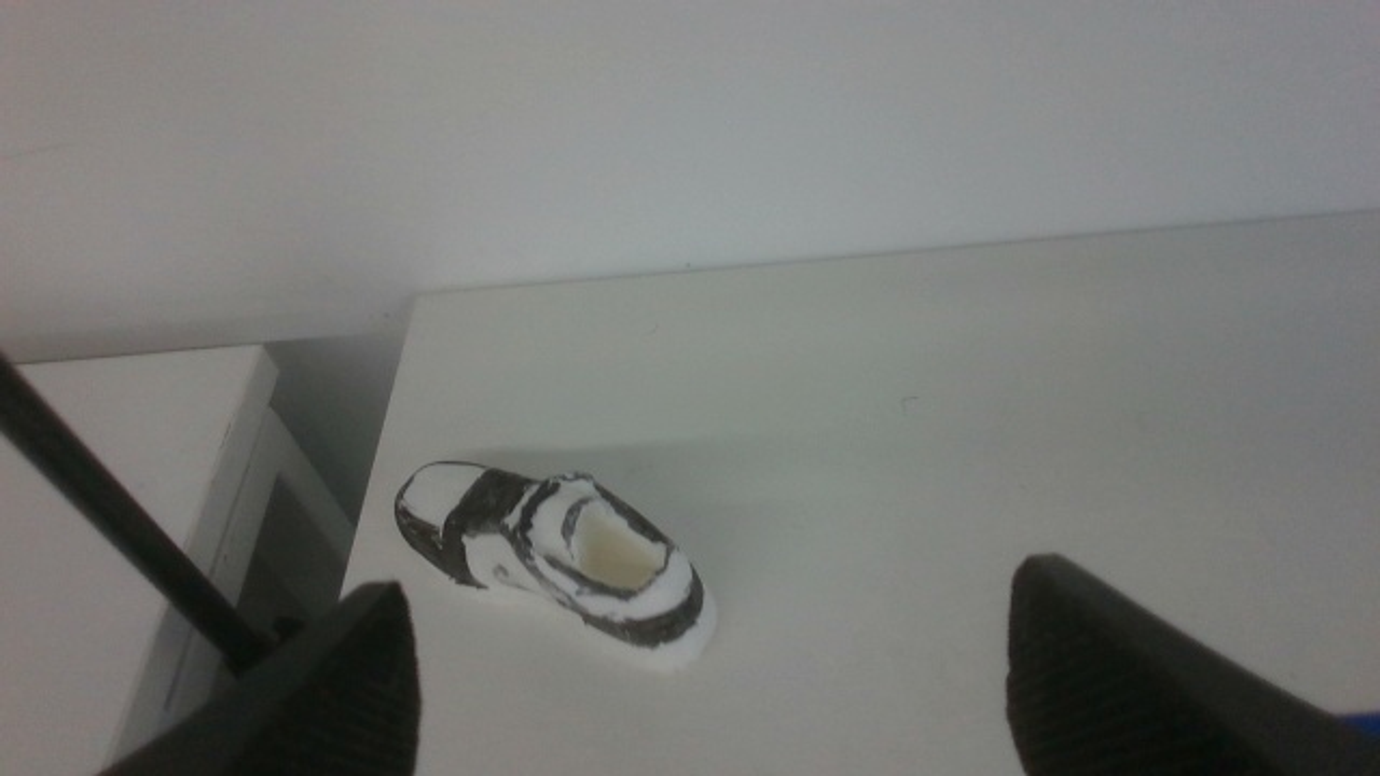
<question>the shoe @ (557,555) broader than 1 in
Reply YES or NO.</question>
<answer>YES</answer>
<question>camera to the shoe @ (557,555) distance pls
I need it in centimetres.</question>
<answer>Looks like 39.1 cm.</answer>
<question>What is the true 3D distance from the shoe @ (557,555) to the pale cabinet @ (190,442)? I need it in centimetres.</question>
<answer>I'd say 29.0 cm.</answer>
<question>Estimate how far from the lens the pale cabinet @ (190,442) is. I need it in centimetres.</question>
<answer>Approximately 55.9 cm.</answer>
